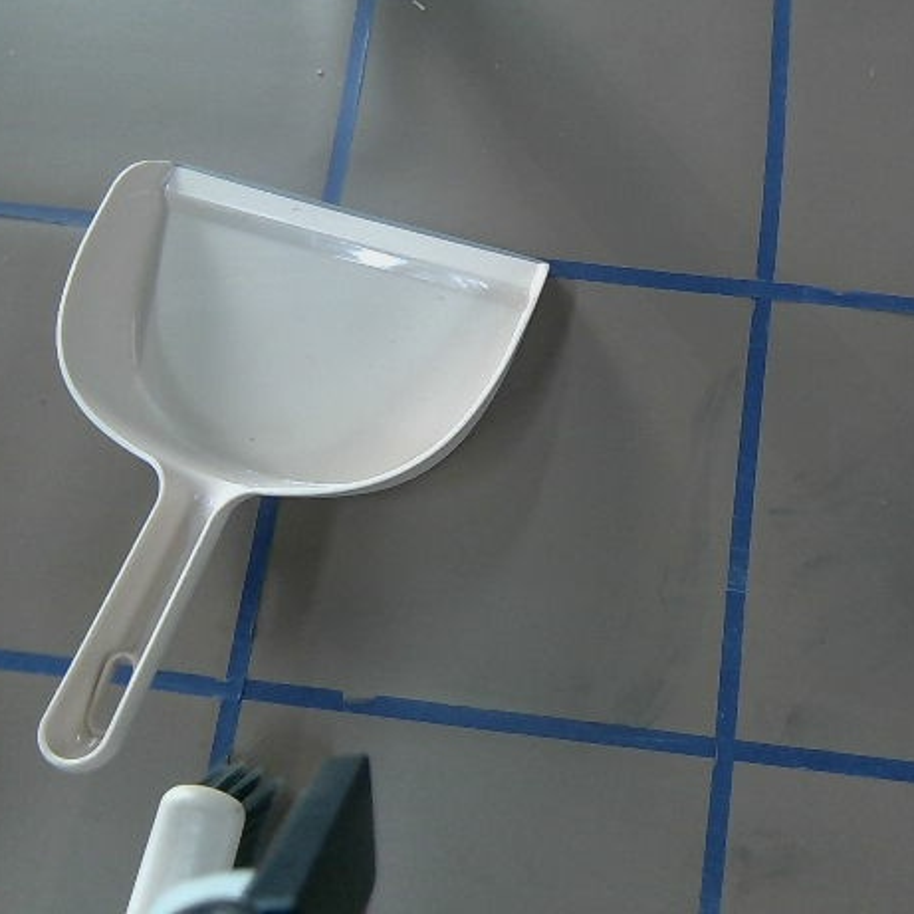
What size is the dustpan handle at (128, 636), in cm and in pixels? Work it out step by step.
True span ~ 13.4 cm
Opposite edges: (64, 767), (204, 483)
Apparent span = sqrt((204 - 64)**2 + (767 - 483)**2) = 317 px
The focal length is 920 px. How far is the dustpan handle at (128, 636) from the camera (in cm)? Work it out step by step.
Depth = focal length * true span / apparent span = 920 * 13.4 / 317 = 38.9 cm
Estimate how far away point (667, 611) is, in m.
0.461
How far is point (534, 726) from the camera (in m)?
0.450
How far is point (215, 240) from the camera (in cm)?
49.4
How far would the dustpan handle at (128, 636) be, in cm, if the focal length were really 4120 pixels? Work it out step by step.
Depth = focal length * true span / apparent span = 4120 * 13.4 / 317 = 174.2 cm
